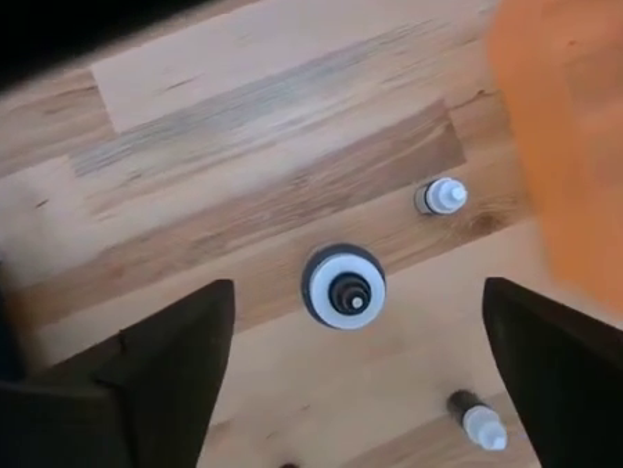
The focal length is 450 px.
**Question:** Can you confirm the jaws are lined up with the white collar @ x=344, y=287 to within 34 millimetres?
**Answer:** Yes.

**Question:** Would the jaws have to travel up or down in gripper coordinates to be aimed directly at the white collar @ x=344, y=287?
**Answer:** Down.

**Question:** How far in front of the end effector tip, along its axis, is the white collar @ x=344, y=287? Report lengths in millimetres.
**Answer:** Approx. 47 millimetres.

